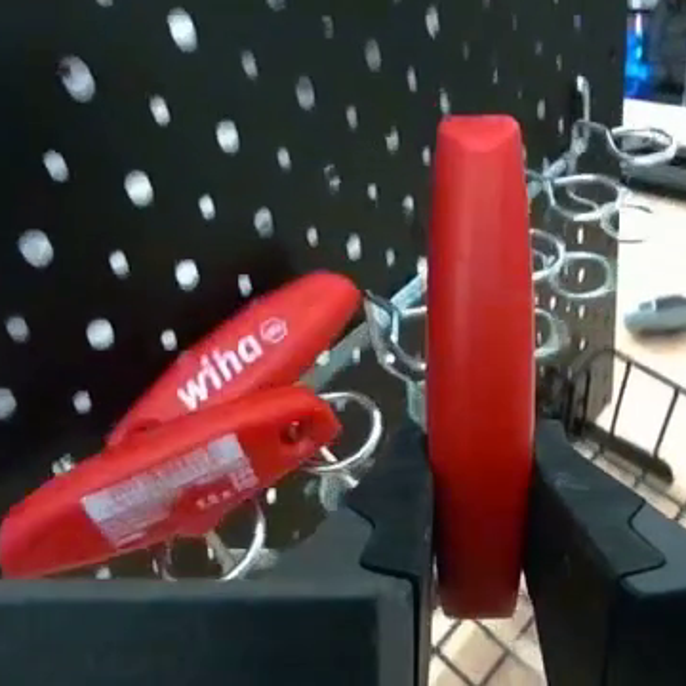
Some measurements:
If a flash went off at the camera, which object would its light reach first, the red T-handled key at [168, 479] or the red handle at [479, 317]?
[1] the red T-handled key [2] the red handle

2

If a sonar at the camera pinged, whose echo would come back first, the red handle or the red T-handled key at [168, 479]?
[1] the red handle [2] the red T-handled key

1

Which side of the red handle needs a block so the red T-handled key at [168, 479] can't slide sideways into it, left or right, from the camera's view?
[1] right [2] left

2

To bring the red handle horizontally closer to the red T-handled key at [168, 479], is moving it leftward in the image the wrong way?
[1] no [2] yes

1

